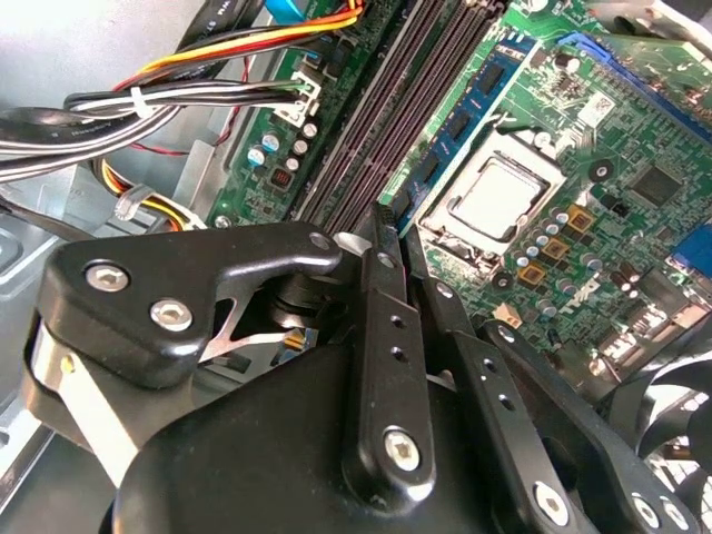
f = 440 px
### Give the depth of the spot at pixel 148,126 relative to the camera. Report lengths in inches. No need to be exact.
about 6 inches

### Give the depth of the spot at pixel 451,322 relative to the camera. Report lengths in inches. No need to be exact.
about 4 inches

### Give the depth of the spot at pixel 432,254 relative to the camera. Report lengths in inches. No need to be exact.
about 9 inches

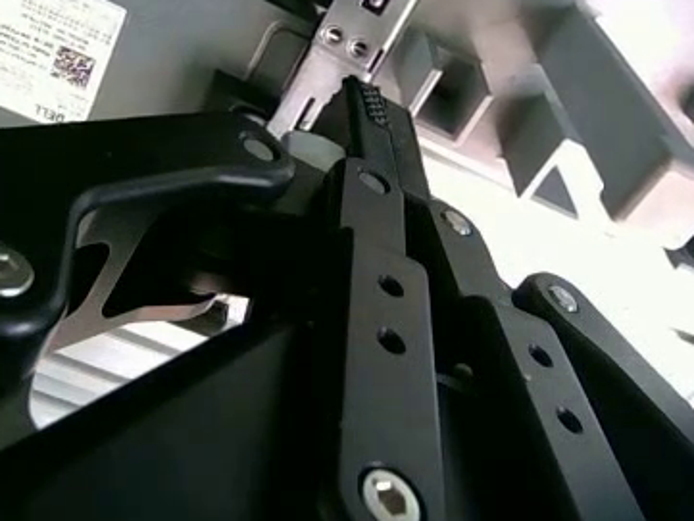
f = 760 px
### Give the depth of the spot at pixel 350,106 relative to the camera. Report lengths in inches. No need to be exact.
about 6 inches

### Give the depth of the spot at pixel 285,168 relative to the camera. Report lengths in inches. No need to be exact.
about 5 inches

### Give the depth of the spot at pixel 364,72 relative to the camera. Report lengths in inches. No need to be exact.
about 7 inches

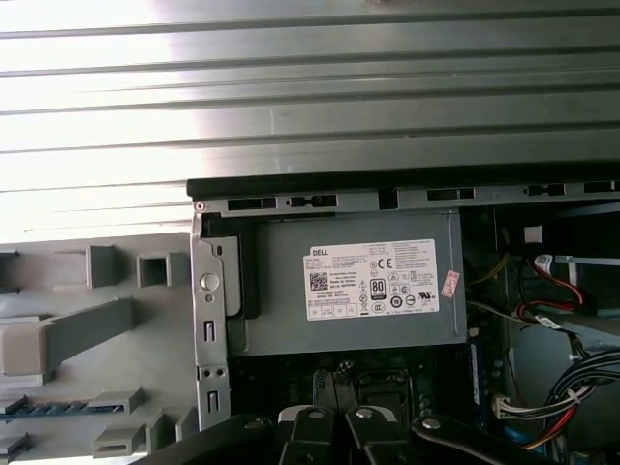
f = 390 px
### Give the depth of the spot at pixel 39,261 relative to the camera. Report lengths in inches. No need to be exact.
about 15 inches

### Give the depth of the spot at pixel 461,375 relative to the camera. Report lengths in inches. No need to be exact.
about 14 inches

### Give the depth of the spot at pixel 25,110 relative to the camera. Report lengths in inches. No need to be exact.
about 15 inches

